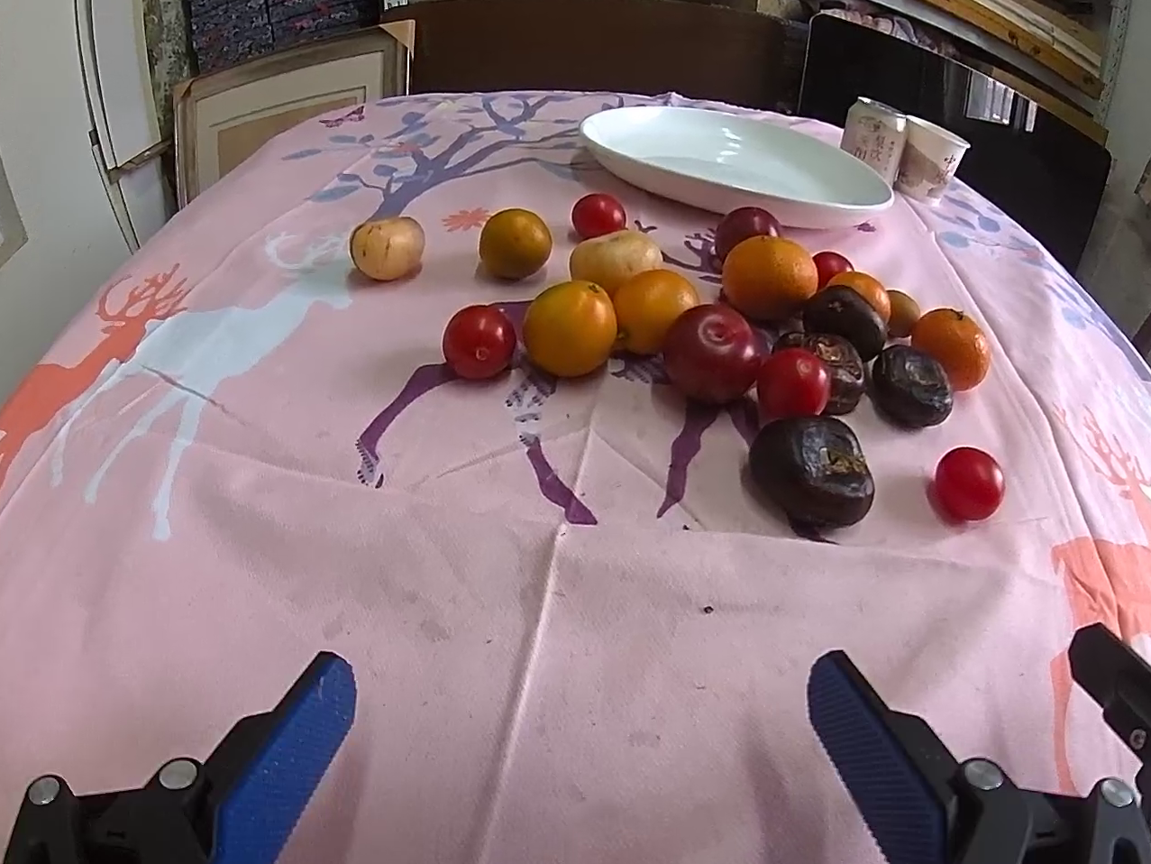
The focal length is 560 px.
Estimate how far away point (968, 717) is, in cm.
13.5
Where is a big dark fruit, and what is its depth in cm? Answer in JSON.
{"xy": [812, 472], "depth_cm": 17.1}
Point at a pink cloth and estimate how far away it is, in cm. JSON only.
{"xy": [499, 632], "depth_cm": 15.3}
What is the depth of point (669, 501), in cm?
18.7
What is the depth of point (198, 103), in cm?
83.8
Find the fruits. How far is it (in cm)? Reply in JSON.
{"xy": [707, 335], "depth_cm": 19.3}
